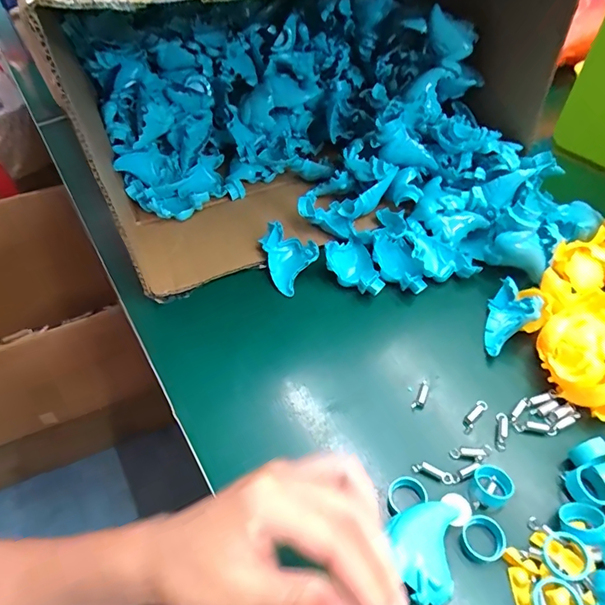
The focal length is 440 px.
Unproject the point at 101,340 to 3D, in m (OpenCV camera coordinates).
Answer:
(-0.363, 0.068, 0.791)

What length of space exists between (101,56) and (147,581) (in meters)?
0.532

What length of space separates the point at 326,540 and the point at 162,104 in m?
0.504

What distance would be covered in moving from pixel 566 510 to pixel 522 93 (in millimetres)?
410

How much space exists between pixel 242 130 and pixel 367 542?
477 millimetres

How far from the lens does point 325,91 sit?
56.0 cm

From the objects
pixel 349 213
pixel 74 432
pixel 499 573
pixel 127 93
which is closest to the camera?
pixel 499 573

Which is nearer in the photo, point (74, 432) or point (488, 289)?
point (488, 289)

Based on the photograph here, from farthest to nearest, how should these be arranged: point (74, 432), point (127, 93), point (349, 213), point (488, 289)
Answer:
point (74, 432) → point (127, 93) → point (349, 213) → point (488, 289)

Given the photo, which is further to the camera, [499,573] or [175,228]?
[175,228]

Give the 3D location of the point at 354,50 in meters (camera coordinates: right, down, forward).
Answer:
(0.070, -0.338, 0.588)

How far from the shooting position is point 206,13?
1.711 ft

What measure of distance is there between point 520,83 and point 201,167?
14.63 inches

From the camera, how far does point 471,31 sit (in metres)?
0.484

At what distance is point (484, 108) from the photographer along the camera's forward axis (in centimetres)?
53.4

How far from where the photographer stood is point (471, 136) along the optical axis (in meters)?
0.446

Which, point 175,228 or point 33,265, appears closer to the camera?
point 175,228

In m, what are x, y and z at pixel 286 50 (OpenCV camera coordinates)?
(-0.020, -0.314, 0.547)

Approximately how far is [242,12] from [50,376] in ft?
2.256

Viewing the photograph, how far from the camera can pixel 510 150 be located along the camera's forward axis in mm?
461

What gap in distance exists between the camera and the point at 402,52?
537 mm

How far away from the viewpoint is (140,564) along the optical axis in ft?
0.709

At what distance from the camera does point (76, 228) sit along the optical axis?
932 millimetres
